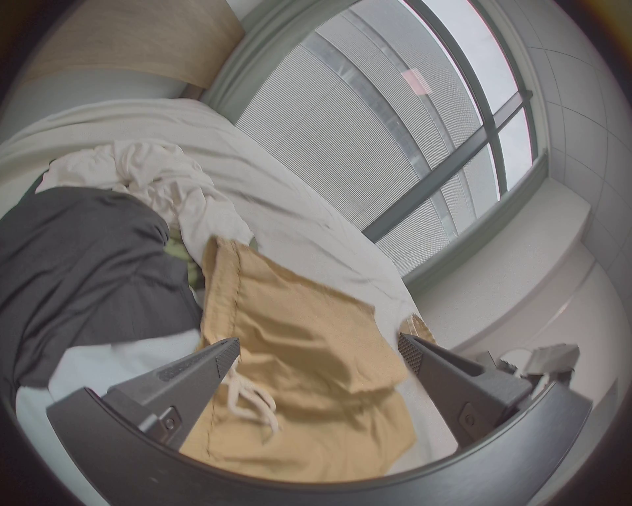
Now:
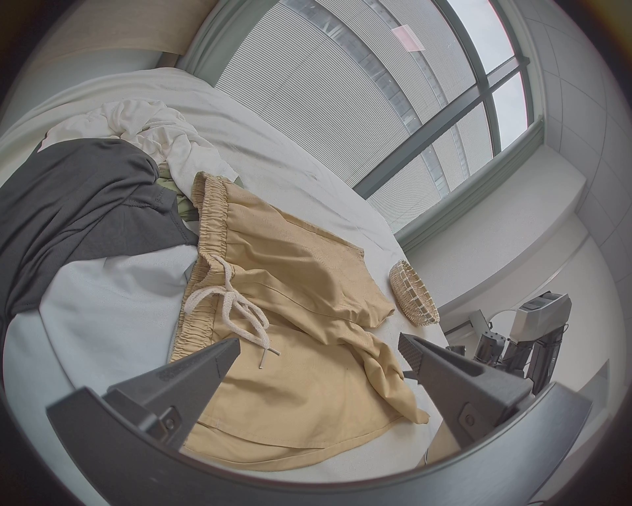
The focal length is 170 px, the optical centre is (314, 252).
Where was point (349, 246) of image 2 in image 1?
[359, 304]
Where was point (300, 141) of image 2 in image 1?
[313, 184]
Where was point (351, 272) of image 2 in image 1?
[362, 334]
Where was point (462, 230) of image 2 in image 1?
[470, 272]
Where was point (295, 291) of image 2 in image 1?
[309, 374]
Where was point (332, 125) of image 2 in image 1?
[345, 169]
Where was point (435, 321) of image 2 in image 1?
hidden
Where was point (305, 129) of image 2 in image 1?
[319, 173]
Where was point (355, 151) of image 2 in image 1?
[366, 195]
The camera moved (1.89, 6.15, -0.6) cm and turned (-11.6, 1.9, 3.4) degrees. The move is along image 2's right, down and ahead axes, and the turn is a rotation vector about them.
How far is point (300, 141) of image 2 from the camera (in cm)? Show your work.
In image 1: (313, 184)
Lens distortion: too large to triangulate
Estimated depth ~ 106.6 cm
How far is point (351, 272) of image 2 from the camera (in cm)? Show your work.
In image 1: (362, 334)
Lens distortion: too large to triangulate
Estimated depth ~ 42.4 cm
